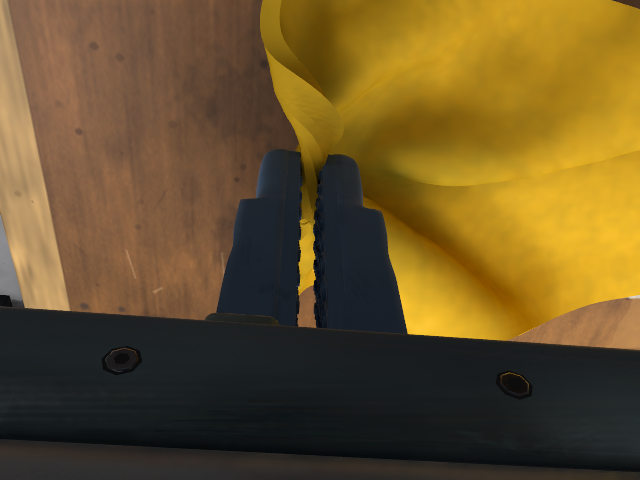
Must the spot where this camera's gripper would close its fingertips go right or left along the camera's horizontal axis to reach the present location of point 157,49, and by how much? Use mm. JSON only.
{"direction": "left", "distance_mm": 52}

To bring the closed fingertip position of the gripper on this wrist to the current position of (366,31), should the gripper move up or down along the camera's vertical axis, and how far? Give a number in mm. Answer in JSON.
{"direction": "up", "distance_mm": 42}

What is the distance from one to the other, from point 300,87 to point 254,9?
56 millimetres

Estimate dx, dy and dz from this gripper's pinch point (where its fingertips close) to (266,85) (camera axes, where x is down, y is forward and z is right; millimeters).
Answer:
(-38, 35, -15)

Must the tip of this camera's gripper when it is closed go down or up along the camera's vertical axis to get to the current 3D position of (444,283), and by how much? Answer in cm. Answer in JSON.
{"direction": "down", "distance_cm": 3.1}

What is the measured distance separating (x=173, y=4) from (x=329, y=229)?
10.7 centimetres

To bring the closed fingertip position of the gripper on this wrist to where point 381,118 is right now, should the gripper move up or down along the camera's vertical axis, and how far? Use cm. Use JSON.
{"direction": "up", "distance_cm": 2.4}

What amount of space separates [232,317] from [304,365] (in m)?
0.02

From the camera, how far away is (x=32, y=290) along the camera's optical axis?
0.25 metres

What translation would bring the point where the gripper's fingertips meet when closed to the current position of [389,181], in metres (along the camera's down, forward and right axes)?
(-0.005, 0.045, 0.029)

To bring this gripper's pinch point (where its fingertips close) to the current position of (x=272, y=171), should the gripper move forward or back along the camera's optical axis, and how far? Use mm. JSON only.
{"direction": "back", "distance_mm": 19}

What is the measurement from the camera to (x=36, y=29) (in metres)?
0.19

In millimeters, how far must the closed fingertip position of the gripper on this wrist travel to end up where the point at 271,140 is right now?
54

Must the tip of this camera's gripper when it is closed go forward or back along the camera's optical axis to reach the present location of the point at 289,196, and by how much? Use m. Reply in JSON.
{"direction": "back", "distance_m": 0.028}

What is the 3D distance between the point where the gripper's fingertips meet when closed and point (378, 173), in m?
0.04

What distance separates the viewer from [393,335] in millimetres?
79

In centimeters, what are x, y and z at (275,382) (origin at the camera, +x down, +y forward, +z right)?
(1.8, 7.0, -0.6)

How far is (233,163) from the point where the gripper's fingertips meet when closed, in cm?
6.1

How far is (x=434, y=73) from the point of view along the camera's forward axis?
0.590ft

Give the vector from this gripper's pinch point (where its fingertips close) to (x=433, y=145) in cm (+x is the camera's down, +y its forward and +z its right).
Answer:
(-1.4, 2.2, 4.1)
